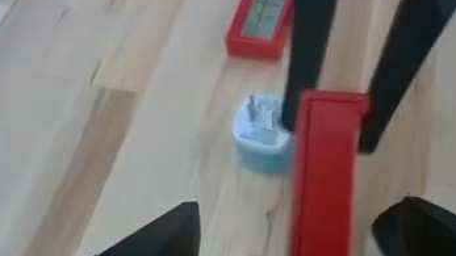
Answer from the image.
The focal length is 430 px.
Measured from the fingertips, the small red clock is 20 cm away.
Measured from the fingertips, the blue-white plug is 10 cm away.
